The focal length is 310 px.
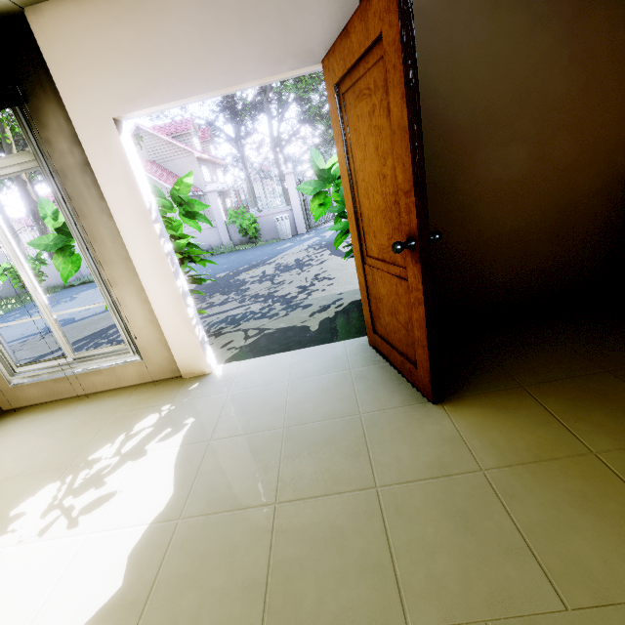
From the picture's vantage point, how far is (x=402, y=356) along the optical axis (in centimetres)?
217

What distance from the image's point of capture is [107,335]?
19.4ft

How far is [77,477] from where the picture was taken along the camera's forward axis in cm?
201

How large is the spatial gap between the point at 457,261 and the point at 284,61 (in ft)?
6.32

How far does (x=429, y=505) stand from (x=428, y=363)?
738 mm

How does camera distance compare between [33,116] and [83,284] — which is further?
[83,284]

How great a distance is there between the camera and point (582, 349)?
211 centimetres

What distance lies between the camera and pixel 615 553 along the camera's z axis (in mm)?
1084

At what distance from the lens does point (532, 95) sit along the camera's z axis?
2.17 m

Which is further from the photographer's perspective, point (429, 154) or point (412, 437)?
point (429, 154)

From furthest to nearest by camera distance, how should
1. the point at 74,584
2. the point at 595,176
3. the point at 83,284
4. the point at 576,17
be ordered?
1. the point at 83,284
2. the point at 595,176
3. the point at 576,17
4. the point at 74,584

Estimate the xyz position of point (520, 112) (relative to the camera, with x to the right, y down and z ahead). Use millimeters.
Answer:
(1471, -1409, 2205)

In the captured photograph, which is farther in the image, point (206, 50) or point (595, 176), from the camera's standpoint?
point (595, 176)

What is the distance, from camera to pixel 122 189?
2332mm

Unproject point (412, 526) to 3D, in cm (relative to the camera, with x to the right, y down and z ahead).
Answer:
(42, 89, 130)

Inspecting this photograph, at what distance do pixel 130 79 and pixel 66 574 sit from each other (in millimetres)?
2829

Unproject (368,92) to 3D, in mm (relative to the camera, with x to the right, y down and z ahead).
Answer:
(299, -1171, 1662)

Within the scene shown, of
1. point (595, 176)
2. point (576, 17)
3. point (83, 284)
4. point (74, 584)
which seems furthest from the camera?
point (83, 284)

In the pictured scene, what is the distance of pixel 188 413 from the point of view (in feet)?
7.86

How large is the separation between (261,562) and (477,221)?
2.61m

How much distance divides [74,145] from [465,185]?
2892 millimetres

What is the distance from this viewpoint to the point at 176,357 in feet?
9.38

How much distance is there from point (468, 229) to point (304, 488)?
222 cm
